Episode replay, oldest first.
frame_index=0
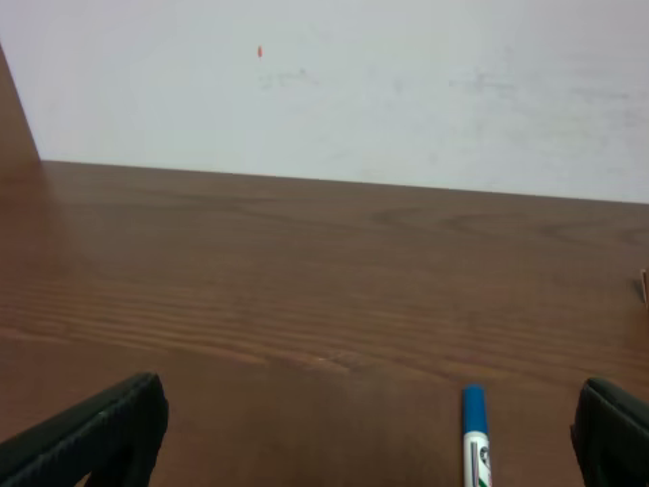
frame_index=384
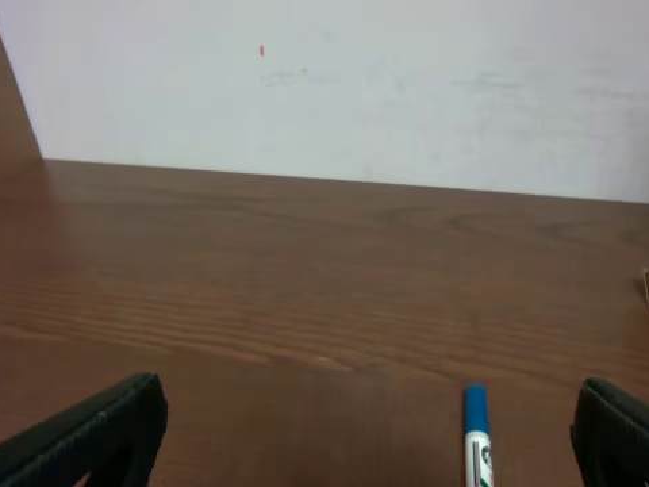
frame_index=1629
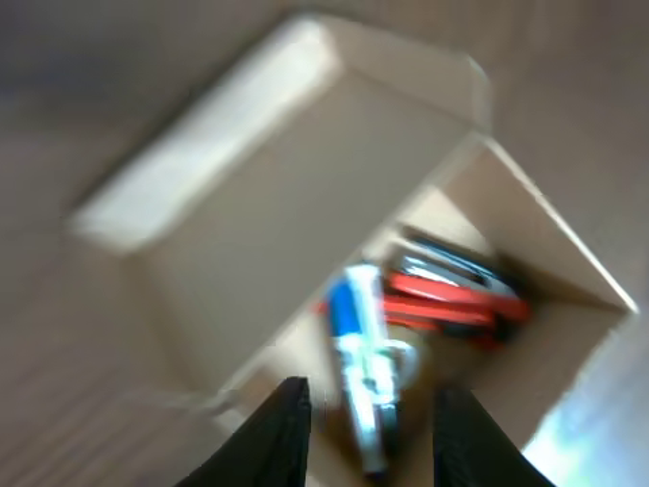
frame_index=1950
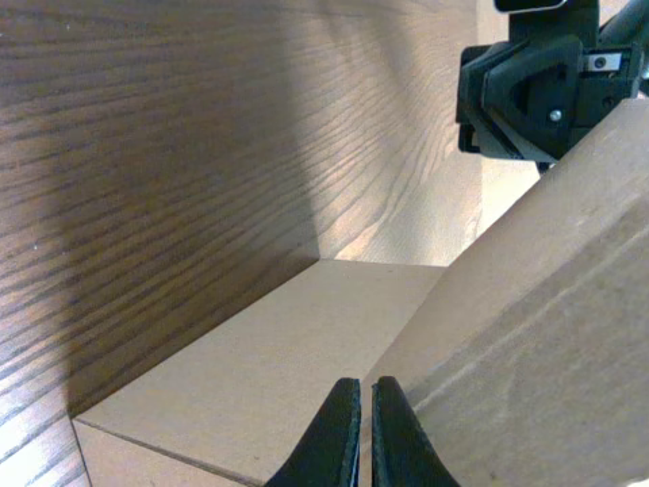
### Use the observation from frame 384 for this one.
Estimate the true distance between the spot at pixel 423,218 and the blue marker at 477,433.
311 millimeters

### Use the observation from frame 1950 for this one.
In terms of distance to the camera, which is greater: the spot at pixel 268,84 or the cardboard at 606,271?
The spot at pixel 268,84

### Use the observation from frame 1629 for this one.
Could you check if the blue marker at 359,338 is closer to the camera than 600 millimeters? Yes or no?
Yes

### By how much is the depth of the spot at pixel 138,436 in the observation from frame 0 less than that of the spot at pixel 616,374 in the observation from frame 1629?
247 millimeters

